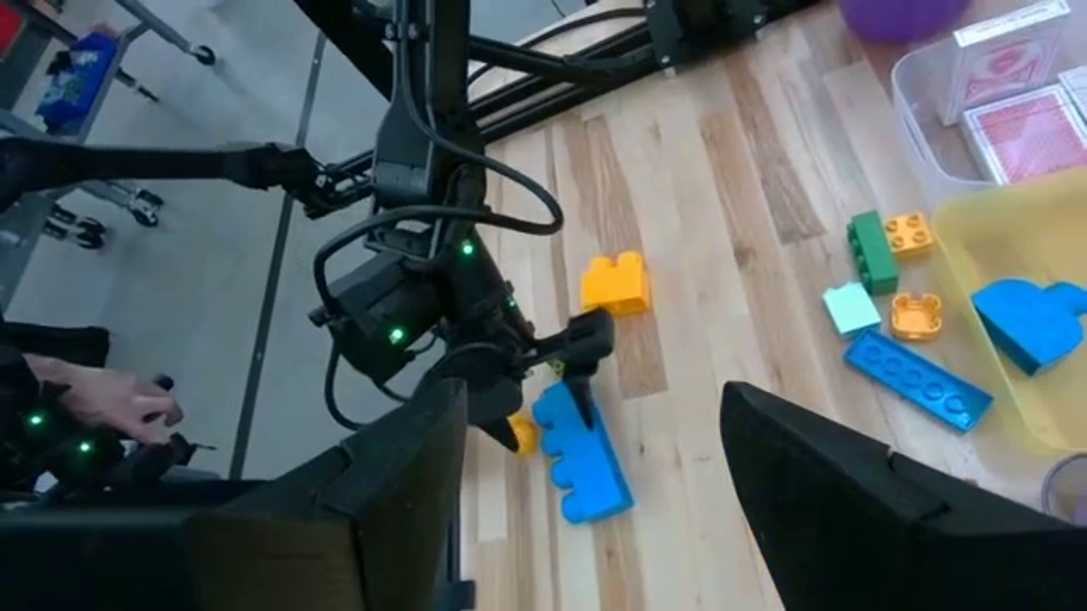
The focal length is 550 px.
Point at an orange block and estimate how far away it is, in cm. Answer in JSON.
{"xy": [617, 279], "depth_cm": 55.5}
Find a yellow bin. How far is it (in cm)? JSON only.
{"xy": [1013, 228], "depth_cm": 42.5}
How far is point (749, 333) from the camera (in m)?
0.503
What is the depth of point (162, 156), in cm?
62.4
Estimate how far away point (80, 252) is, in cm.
337.2
